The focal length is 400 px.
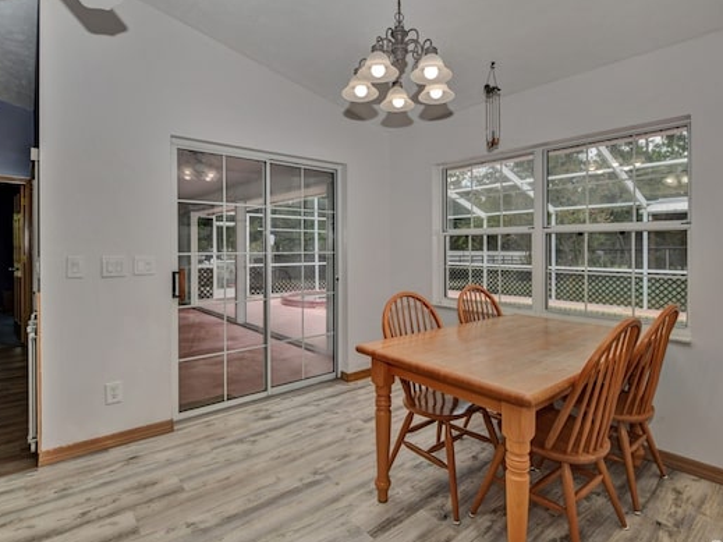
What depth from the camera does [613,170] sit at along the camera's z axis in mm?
2616

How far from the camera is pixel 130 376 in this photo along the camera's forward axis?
267cm

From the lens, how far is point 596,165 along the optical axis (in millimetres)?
2691

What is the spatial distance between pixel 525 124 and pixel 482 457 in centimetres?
232

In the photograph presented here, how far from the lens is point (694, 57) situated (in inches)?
85.3

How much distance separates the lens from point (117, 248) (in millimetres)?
2598

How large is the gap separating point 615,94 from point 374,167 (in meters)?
2.07

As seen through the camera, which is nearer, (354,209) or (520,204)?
(520,204)

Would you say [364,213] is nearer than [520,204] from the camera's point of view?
No

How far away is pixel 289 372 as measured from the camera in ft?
11.7

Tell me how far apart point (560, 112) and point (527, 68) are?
0.37 m

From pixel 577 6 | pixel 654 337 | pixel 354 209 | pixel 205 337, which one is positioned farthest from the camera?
pixel 354 209

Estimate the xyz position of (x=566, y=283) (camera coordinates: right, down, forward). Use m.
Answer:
(1.49, 0.09, 2.87)

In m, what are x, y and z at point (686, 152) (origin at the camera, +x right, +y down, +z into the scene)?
(1.92, -0.70, 2.32)

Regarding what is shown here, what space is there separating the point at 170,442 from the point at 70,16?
8.84 feet

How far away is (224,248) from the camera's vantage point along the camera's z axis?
3137 millimetres

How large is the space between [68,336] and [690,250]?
3.68 meters

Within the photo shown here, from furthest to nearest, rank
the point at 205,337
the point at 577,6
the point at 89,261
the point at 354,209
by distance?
1. the point at 354,209
2. the point at 205,337
3. the point at 89,261
4. the point at 577,6

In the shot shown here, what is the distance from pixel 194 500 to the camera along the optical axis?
6.63ft

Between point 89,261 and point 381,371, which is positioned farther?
point 89,261

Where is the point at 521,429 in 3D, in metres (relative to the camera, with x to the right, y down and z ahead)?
(0.55, 0.54, 1.36)

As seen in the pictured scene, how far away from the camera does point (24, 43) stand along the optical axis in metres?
3.65

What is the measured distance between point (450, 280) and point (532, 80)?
5.69 ft
